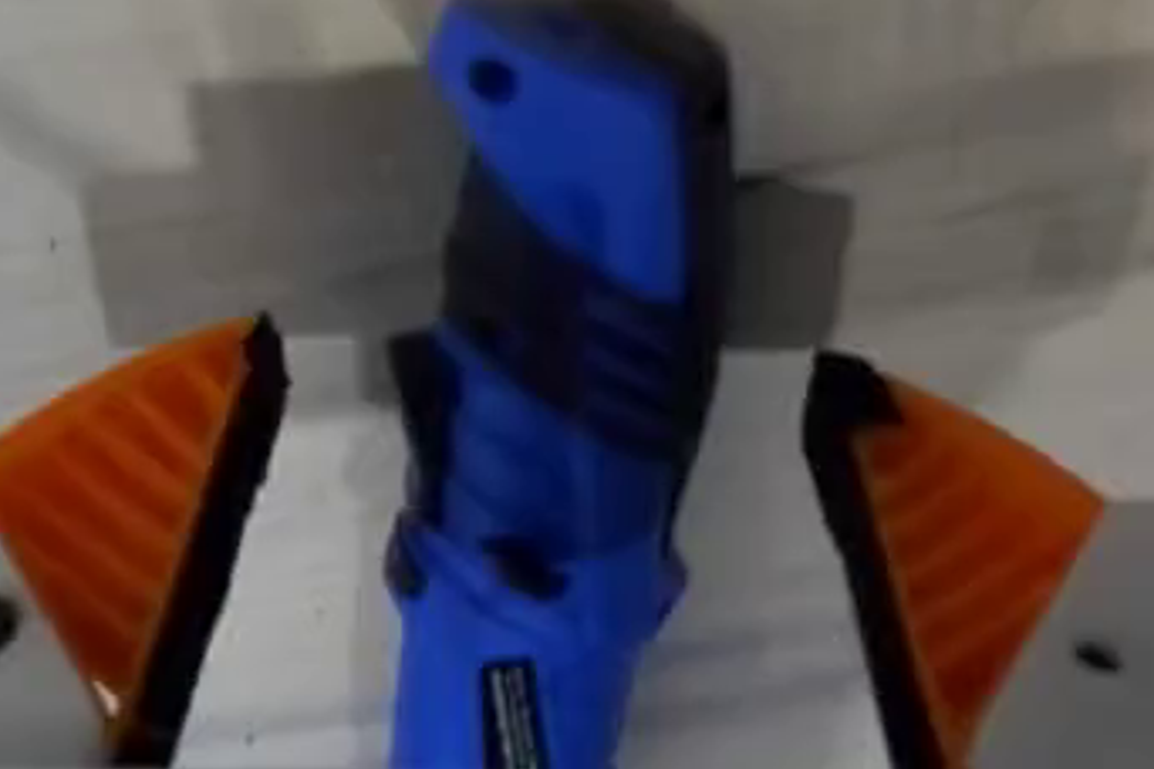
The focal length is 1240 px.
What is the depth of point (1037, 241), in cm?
22.5
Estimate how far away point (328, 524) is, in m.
0.25
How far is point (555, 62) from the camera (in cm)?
16.5
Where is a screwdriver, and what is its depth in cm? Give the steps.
Location: (561, 453)
Edges: (399, 402), (697, 442)
Span in the image = √((697 − 399)² + (442 − 402)²) = 301 px
Actual span ≈ 5.0 cm
Distance = focal length × actual span ÷ span in the image = 1240 × 5.0 ÷ 301 = 20.6 cm
